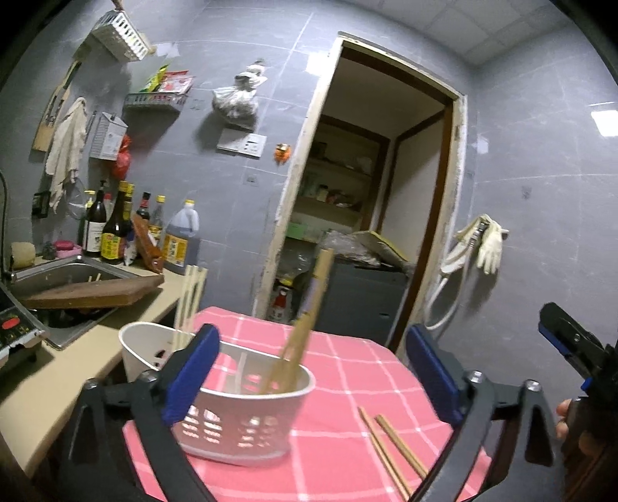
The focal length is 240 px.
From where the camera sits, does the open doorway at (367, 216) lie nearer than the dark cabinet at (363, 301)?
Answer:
Nope.
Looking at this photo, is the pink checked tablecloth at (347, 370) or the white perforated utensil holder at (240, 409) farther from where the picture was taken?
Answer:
The pink checked tablecloth.
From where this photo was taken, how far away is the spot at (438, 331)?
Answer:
About 100.4 cm.
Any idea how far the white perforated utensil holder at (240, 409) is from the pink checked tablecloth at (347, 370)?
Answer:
About 32.5 cm.
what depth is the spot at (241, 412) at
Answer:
About 16.2 cm.
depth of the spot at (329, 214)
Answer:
About 222.0 cm.
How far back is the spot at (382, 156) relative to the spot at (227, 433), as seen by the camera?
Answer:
About 191.3 cm.
